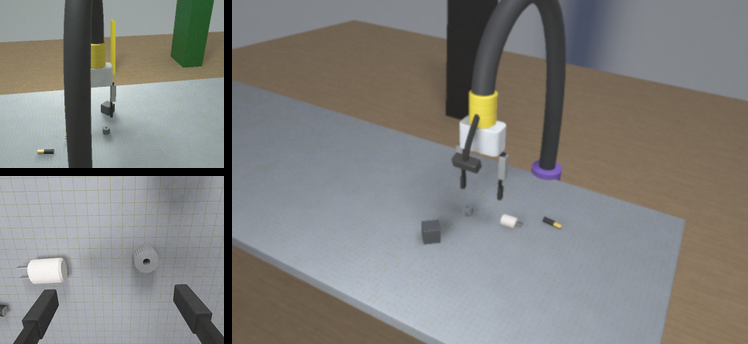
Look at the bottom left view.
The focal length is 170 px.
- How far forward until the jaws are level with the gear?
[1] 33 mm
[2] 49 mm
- 2
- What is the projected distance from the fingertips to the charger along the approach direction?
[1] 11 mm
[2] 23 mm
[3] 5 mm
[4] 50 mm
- 4
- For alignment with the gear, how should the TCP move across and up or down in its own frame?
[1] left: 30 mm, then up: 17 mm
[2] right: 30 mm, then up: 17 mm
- 2
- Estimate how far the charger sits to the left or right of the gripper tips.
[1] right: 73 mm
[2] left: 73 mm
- 2
